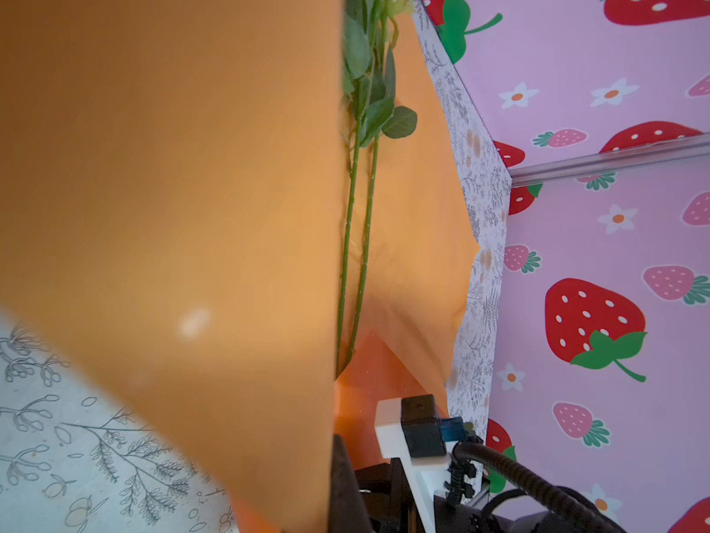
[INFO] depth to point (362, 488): 24.2 cm.
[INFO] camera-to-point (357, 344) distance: 31.4 cm.
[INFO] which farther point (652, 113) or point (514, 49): Point (652, 113).
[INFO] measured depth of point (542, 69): 53.6 cm.
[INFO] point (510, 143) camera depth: 72.7 cm.
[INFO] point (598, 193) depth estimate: 73.3 cm.
